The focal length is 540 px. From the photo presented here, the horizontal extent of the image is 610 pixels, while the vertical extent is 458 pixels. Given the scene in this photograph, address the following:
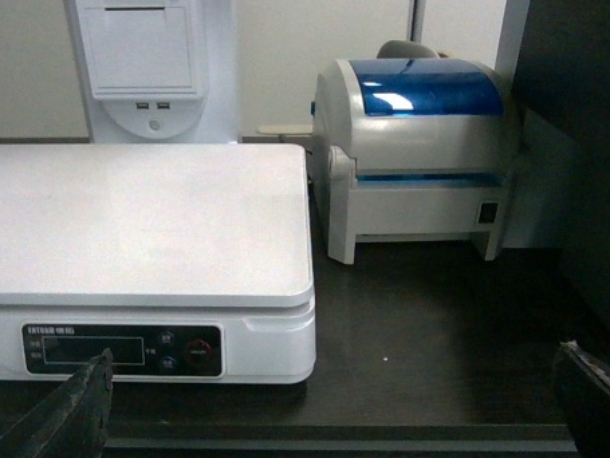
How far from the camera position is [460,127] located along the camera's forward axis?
499mm

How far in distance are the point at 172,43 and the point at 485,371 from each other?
0.447 meters

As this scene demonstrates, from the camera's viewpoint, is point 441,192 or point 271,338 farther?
point 441,192

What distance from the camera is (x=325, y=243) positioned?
0.580 metres

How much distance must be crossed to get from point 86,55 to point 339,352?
42.0 centimetres

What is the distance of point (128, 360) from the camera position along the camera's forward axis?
1.153ft

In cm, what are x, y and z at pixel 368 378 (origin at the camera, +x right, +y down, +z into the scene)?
(4.7, 11.3, 40.9)

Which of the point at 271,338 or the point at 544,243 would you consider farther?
the point at 544,243

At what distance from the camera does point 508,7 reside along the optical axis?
53.1 cm

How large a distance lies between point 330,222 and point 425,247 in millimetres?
113

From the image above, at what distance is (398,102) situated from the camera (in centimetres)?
49.9

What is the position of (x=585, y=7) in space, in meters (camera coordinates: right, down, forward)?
(0.198, -0.157, 0.400)

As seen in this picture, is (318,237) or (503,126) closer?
(503,126)

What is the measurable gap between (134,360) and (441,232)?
12.64 inches

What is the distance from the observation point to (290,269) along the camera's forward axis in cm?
37.7

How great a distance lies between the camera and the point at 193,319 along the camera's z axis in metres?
0.349

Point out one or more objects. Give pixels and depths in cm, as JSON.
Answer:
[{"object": "label printer", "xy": [420, 157], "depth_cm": 50.0}]

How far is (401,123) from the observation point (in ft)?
1.615
